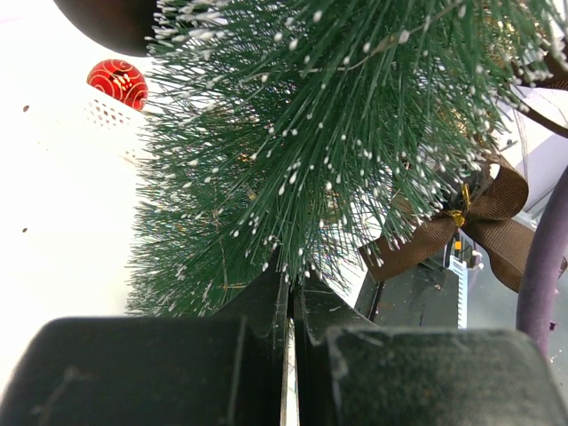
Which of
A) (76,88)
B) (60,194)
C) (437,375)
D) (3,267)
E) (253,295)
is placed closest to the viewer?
(437,375)

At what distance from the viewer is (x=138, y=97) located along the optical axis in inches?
18.94

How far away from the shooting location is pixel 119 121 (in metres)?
0.459

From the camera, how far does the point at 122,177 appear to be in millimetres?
437

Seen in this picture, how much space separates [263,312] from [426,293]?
1.534ft

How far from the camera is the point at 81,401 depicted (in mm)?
29

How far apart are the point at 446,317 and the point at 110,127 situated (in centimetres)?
52.5

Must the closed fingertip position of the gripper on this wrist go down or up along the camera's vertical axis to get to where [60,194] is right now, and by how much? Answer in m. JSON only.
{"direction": "up", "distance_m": 0.040}

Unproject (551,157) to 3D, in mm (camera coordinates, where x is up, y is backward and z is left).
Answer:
(120, -732, -562)

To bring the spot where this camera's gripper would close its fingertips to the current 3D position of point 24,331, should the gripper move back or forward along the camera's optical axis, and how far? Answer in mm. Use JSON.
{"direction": "forward", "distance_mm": 136}

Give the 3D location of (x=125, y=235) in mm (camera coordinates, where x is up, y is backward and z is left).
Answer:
(-24, -382, 181)

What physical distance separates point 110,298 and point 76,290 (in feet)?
0.101

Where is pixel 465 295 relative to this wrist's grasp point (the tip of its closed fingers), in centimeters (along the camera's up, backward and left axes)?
(-10.5, -37.4, -26.8)

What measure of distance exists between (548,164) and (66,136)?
2.961ft

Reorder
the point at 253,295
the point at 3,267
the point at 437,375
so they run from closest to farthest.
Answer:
the point at 437,375
the point at 253,295
the point at 3,267

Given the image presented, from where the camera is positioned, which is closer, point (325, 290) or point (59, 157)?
point (325, 290)

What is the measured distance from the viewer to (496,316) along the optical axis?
523 mm

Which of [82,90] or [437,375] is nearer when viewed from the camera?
[437,375]

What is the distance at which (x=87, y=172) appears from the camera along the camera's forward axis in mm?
422

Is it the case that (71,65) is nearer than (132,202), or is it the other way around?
(132,202)

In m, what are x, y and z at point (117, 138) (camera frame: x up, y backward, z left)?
(0.103, -0.473, 0.235)

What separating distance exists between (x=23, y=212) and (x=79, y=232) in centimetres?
5.9

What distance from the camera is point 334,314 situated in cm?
7.9

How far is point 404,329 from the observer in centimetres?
3.3

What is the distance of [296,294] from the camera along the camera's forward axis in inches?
3.73

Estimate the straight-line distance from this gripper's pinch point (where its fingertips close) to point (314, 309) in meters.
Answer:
0.066

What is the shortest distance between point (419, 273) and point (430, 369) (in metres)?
0.524
